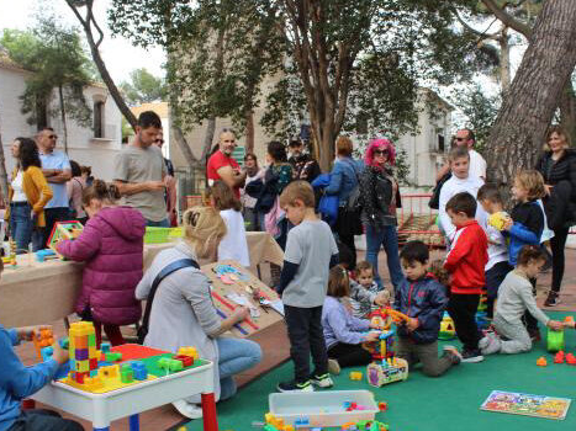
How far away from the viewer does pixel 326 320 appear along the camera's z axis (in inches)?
208

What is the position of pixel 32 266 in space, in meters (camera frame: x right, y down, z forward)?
(-1.71, 0.34, 4.55)

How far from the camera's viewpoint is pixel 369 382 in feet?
15.7

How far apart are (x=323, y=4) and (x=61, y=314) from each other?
10259mm

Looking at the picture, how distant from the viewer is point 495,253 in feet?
19.5

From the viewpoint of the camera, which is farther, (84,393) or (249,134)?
(249,134)

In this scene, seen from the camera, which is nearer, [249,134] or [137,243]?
[137,243]

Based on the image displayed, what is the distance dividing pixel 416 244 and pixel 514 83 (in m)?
4.19

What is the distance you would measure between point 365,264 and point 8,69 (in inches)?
1187

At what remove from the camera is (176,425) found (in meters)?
4.09

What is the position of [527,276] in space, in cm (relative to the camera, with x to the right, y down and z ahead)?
(203, 52, 551)

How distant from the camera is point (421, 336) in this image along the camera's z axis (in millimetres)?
4898

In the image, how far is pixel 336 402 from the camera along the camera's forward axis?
164 inches

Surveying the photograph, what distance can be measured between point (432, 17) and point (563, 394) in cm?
1163

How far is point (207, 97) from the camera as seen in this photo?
15.8 m

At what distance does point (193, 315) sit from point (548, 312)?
14.5ft

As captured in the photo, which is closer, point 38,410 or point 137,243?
point 38,410

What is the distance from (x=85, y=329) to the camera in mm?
2866

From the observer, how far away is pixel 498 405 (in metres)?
4.19

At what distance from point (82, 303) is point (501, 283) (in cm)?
346

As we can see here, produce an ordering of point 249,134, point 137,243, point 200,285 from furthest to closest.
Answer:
point 249,134 > point 137,243 > point 200,285

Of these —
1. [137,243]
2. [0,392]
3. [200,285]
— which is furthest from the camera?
[137,243]

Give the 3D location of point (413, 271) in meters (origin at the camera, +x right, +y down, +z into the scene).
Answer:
(0.94, 0.42, 4.92)
